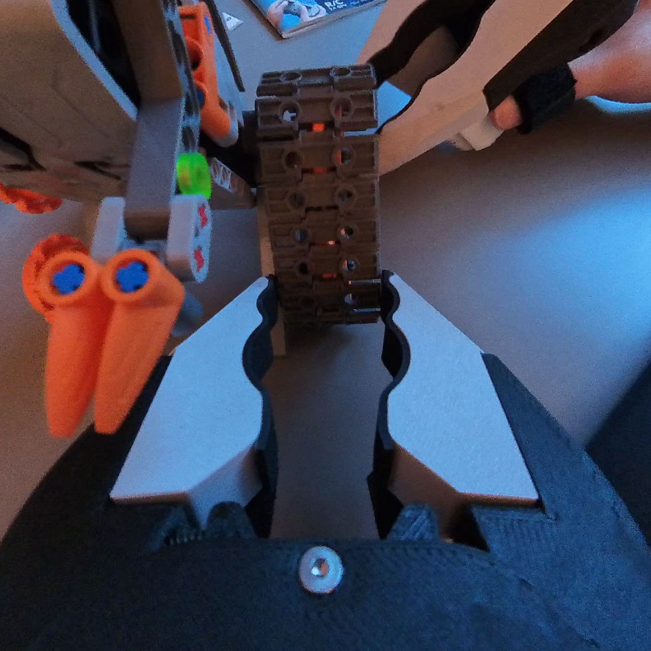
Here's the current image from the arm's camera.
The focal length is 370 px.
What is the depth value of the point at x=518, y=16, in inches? About 5.3 in.
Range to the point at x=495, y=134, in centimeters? About 18.8 cm.
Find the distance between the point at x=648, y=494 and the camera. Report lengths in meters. About 0.128 m.
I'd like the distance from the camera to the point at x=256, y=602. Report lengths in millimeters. About 49 mm.
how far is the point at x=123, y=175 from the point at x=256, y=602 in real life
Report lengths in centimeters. About 9.1 cm.
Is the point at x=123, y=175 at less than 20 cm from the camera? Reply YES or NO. YES.
